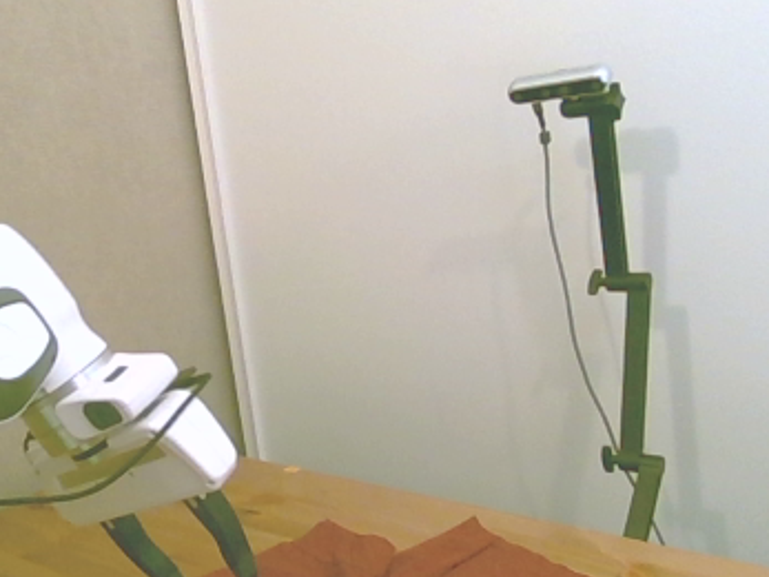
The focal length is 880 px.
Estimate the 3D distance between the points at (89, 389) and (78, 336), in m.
0.043
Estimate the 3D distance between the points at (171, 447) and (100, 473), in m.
0.097
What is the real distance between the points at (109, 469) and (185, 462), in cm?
8.6
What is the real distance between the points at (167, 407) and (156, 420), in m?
0.016
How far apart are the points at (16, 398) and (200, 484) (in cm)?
15.3
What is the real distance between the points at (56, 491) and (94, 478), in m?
0.057
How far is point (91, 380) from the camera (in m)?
0.656
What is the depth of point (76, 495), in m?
0.738
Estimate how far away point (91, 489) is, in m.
0.722
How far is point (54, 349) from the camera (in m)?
0.616
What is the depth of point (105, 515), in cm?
73.6
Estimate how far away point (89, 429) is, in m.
0.649
